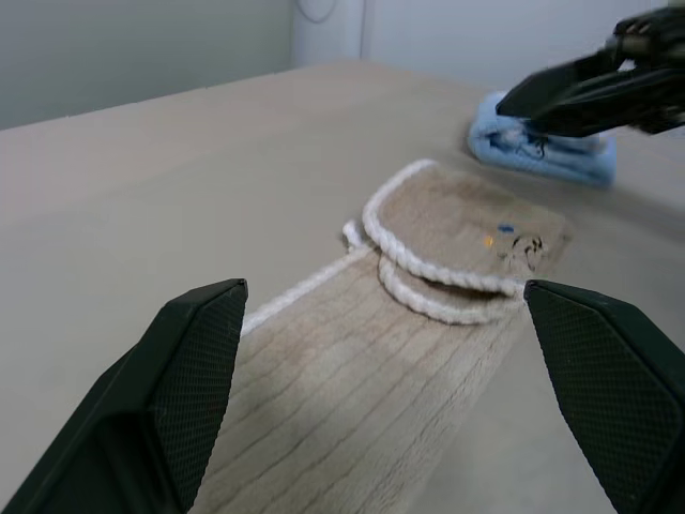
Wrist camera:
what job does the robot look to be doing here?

It looks like it's folding towels on a table.

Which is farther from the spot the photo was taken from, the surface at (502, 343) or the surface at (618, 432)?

When the surface at (502, 343) and the surface at (618, 432) are compared by camera distance, the farther is the surface at (502, 343).

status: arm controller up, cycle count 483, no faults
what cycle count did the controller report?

It reported a cycle count of 483.

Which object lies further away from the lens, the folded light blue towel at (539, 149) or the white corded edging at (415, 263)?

Between the white corded edging at (415, 263) and the folded light blue towel at (539, 149), the one that lies farther from the camera is the folded light blue towel.

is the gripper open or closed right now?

It's open

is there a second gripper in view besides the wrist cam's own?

Yes, there's another dark gripper at the top right.

